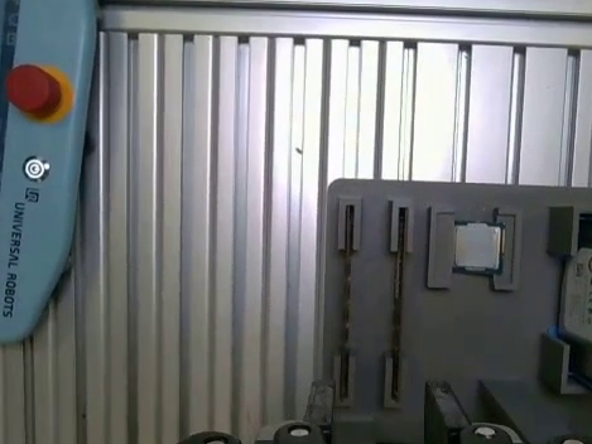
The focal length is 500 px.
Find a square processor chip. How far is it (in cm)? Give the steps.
Position in the image: (479, 247)
Endpoints: (478, 223), (478, 271)
Apparent size = 271 - 223 = 48 px
True size: about 3.4 cm
Distance = focal length * true size / apparent size = 500 * 3.4 / 48 = 35.4 cm
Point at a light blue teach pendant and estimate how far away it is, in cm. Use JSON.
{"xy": [4, 139], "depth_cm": 33.1}
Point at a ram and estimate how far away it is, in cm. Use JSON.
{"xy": [349, 298], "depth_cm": 36.1}
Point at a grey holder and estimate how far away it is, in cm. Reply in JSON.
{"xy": [470, 353], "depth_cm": 36.7}
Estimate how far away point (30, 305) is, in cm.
33.9
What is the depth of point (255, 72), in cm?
35.7
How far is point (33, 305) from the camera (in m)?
0.34
